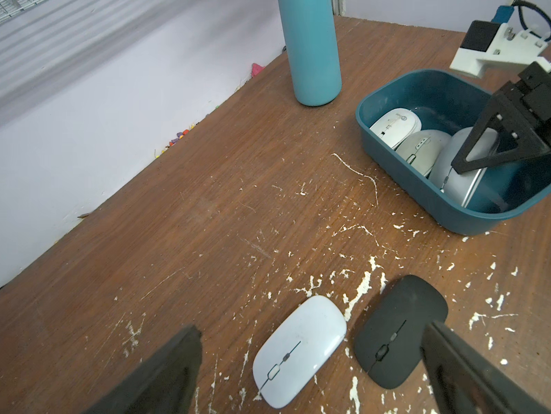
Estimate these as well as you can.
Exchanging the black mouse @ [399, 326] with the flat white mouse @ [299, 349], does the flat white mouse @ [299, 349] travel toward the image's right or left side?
right
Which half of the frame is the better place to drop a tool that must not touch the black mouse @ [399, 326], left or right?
left
